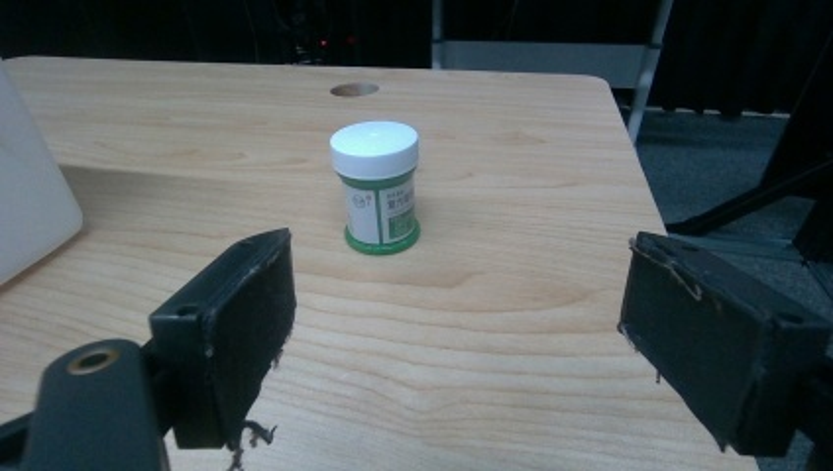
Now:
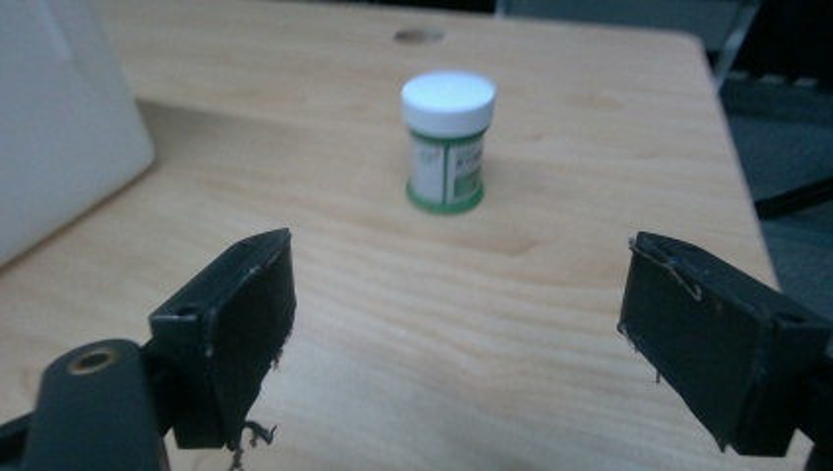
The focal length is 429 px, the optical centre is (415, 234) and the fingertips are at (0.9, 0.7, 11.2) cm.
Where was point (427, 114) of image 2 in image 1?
[354, 160]
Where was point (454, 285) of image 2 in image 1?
[395, 322]
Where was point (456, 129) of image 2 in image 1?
[383, 172]
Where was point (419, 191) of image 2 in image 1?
[356, 234]
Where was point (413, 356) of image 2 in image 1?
[356, 396]
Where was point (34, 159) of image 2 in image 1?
out of view
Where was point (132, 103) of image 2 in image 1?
[57, 168]
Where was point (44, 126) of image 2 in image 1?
out of view
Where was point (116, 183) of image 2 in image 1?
[40, 252]
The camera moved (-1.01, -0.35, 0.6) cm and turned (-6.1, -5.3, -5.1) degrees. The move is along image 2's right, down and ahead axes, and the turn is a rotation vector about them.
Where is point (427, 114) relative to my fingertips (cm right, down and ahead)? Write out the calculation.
Match in image 1: (354, 160)
Lens distortion: small
Corrected for the turn = (354, 160) rotated by (6.1, 5.3, 5.1) degrees = (402, 109)
Shift in x = 402 - 427 = -25 px
Pixels from centre = 402 - 415 = -13 px
Depth = (focal length * move right - pixels from centre * move ahead) / shift = (429 * (-1.01) - (-13) * 0.6) / (-25) = (-433.29 - (-7.8)) / (-25) = -425.49 / (-25) = 17.0 cm
Right of the camera = (x - centre x) * depth / focal length = (427 - 415) * 17.0 / 429 = 0.5 cm
Down from the camera = (y - centre y) * depth / focal length = (114 - 234) * 17.0 / 429 = -4.8 cm
Offset = (right, down, depth) - fingertips = (0.5, -4.8, 17.0) - (0.9, 0.7, 11.2) = (-0.4, -5.5, 5.8) cm
Would the fingertips close on that exact spot? no
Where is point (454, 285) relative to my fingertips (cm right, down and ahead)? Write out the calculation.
Match in image 1: (395, 322)
Lens distortion: small
Corrected for the turn = (395, 322) rotated by (6.1, 5.3, 5.1) degrees = (429, 275)
Shift in x = 429 - 454 = -25 px
Pixels from centre = 429 - 415 = 14 px
Depth = (focal length * move right - pixels from centre * move ahead) / shift = (429 * (-1.01) - 14 * 0.6) / (-25) = (-433.29 - 8.4) / (-25) = -441.69 / (-25) = 17.7 cm
Right of the camera = (x - centre x) * depth / focal length = (454 - 415) * 17.7 / 429 = 1.6 cm
Down from the camera = (y - centre y) * depth / focal length = (285 - 234) * 17.7 / 429 = 2.1 cm
Offset = (right, down, depth) - fingertips = (1.6, 2.1, 17.7) - (0.9, 0.7, 11.2) = (0.7, 1.4, 6.5) cm
Would the fingertips close on that exact spot? no
